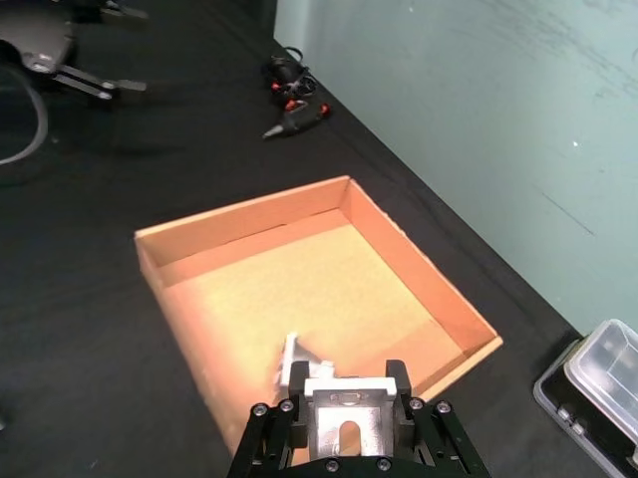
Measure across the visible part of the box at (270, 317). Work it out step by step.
Real size ~ 21.2 cm
Opposite edges: (179, 342), (440, 272)
Size in the image = sqrt((440 - 179)**2 + (342 - 272)**2) = 270 px
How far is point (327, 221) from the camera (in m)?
0.393
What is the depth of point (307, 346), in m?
0.296
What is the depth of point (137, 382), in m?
0.249
